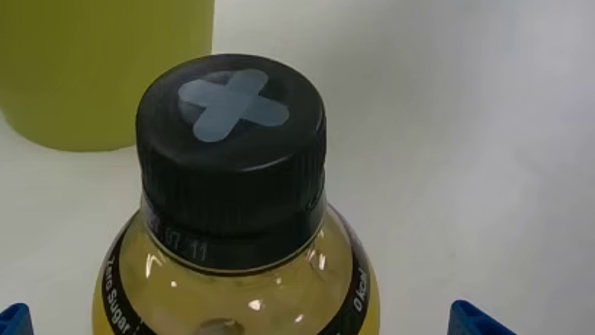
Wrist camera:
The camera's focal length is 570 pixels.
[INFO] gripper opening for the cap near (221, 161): 1.1 inches
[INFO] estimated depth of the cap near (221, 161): 3.1 inches
